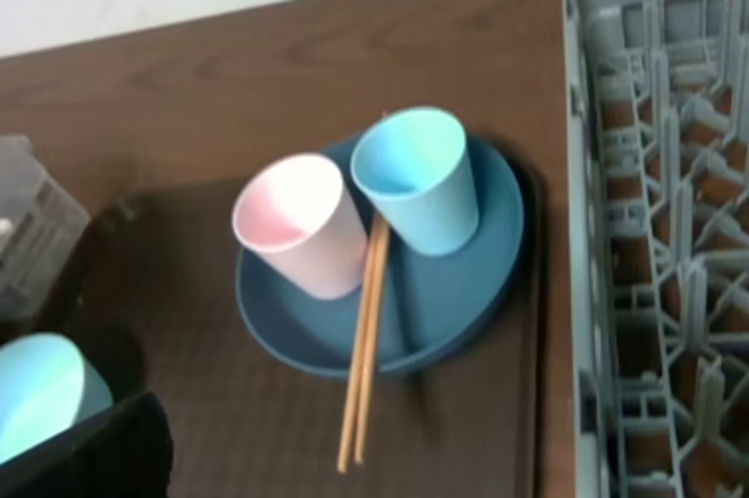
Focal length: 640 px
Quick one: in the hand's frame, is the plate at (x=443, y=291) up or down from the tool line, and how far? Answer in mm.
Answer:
The gripper should go 162 millimeters down.
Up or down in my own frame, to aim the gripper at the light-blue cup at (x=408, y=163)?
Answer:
The gripper should go down.
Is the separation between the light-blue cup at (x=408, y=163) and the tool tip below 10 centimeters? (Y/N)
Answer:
N
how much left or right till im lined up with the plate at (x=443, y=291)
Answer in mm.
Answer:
18 millimeters to the left or so.
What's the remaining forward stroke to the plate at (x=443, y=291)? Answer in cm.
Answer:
About 30.6 centimeters.
